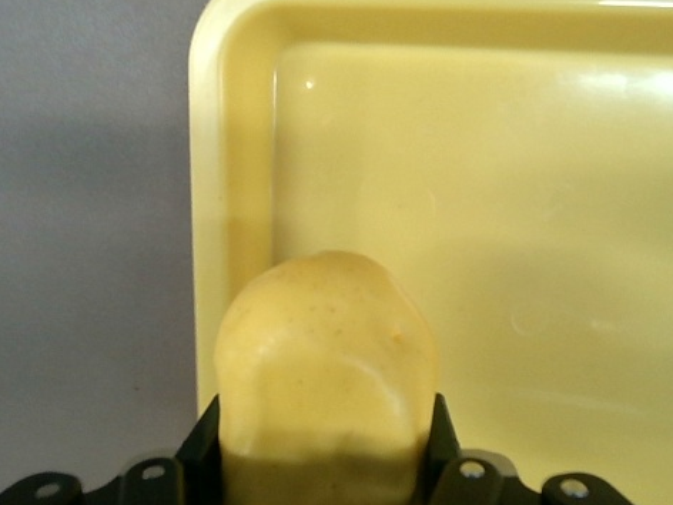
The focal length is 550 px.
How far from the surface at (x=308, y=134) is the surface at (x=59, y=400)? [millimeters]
Somewhere around 196 millimeters.
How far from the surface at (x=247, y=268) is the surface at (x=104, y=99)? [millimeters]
Somewhere around 101 millimeters.
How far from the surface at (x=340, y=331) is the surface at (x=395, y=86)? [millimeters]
Somewhere around 126 millimeters.
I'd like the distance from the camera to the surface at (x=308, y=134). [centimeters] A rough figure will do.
Around 23 centimeters.
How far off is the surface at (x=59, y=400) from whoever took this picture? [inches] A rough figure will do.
Looks like 12 inches.
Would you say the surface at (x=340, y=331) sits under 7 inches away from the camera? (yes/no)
Yes
